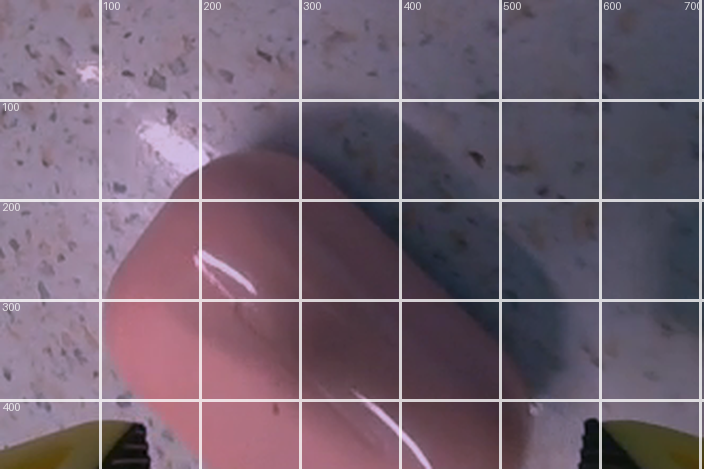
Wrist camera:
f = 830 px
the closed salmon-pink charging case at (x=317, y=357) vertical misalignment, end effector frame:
Up by 3 mm.
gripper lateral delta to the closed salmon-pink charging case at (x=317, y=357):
Left by 6 mm.
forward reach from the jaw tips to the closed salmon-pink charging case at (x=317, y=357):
14 mm.
